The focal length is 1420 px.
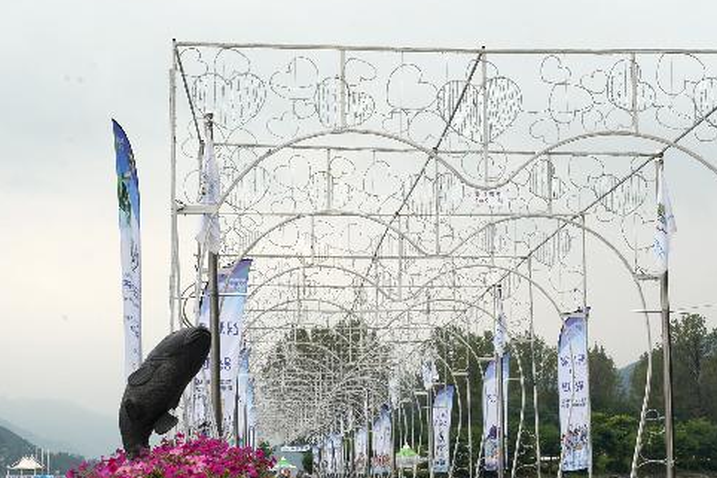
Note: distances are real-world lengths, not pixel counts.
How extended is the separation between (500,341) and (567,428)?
32.8 feet

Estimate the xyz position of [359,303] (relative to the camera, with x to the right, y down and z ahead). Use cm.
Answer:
(3, 240, 5321)

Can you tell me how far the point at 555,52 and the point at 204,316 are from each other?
8.11m

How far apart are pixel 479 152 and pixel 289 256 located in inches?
533

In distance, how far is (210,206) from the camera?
862 inches

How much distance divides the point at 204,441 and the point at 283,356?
2396 inches

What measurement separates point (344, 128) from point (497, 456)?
23.2m

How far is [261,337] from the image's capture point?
66.6 metres

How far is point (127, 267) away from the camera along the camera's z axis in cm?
1681

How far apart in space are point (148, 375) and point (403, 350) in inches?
2223

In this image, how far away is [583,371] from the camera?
3236 cm

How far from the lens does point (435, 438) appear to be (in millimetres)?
57447

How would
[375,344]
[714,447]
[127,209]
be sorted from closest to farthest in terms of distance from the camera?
1. [127,209]
2. [375,344]
3. [714,447]

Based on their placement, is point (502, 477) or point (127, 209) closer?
point (127, 209)

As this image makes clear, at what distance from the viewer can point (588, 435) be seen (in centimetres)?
3209

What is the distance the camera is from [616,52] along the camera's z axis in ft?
73.2

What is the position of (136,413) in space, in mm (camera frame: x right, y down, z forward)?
(-2156, 1691, 13871)

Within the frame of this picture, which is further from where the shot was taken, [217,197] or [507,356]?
[507,356]

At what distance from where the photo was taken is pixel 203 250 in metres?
24.0

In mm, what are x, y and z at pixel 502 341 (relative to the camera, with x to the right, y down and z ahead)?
(4334, 3100, 42698)

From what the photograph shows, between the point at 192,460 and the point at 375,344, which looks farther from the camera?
the point at 375,344

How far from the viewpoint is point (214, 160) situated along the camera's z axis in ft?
75.7

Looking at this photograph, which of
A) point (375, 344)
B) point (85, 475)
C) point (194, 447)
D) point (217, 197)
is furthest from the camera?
point (375, 344)
